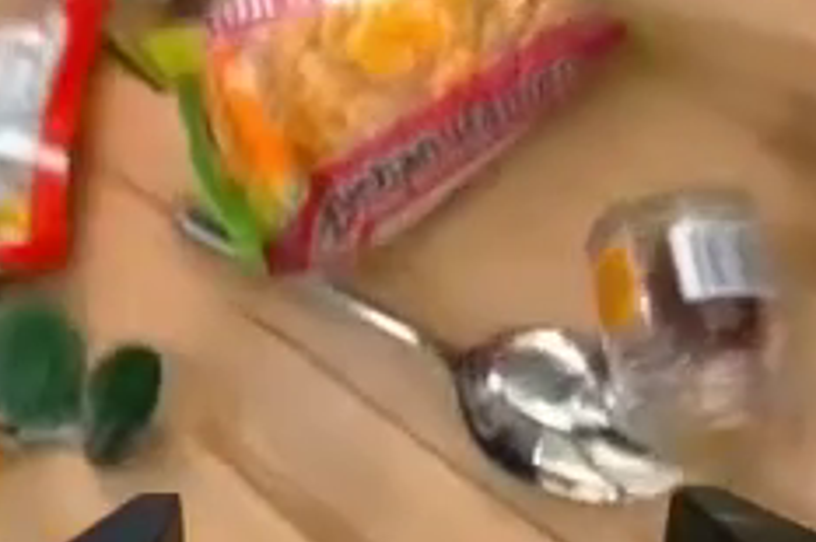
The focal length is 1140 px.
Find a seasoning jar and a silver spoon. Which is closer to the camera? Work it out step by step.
Seasoning jar: at (677, 246), depth ≈ 25.5 cm
Silver spoon: at (530, 379), depth ≈ 30.6 cm
Comparison: 25.5 < 30.6
Answer: seasoning jar
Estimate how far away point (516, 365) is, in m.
0.310
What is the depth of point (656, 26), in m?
0.314
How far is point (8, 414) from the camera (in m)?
0.393
